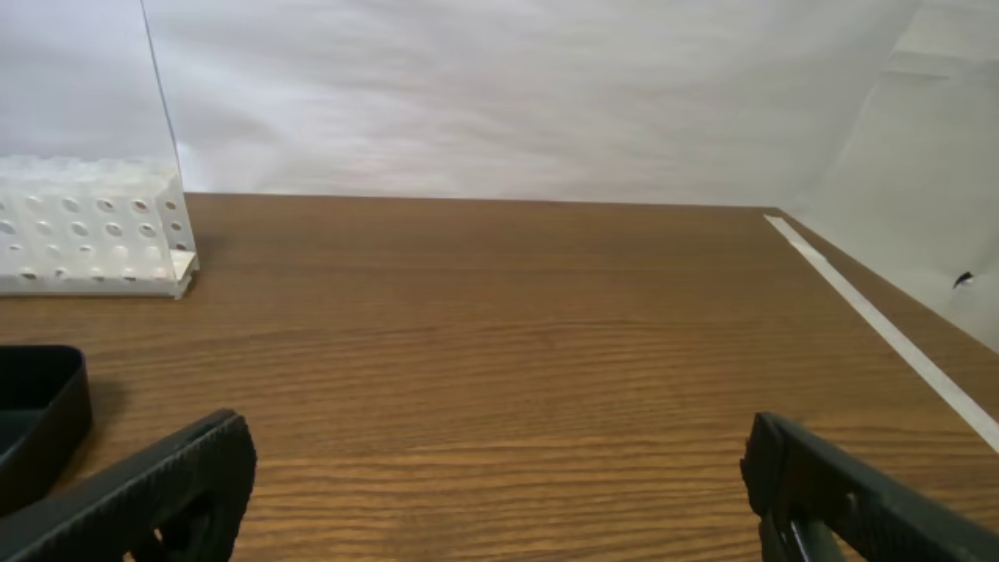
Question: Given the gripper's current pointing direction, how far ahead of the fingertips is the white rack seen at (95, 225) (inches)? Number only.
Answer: 10.6

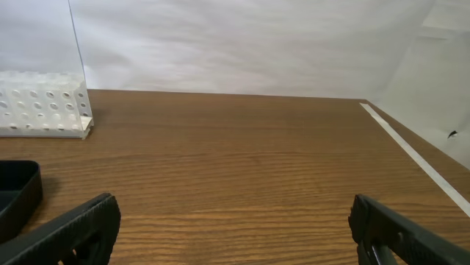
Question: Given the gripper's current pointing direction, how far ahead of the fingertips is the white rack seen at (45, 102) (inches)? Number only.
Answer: 10.6

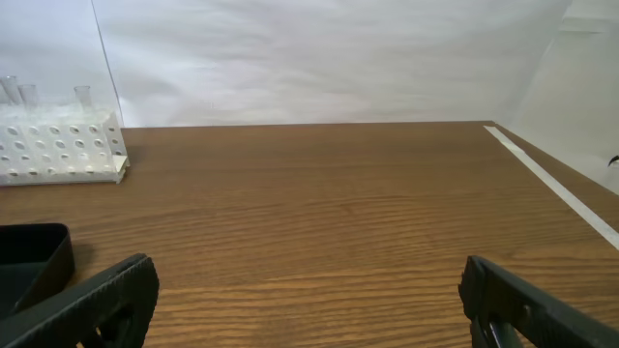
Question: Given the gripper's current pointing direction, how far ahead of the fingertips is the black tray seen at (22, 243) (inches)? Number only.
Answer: 6.1

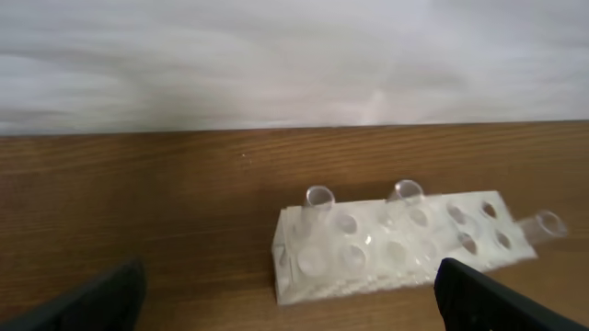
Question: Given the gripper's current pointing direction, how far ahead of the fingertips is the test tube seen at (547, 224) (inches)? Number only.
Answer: 8.8

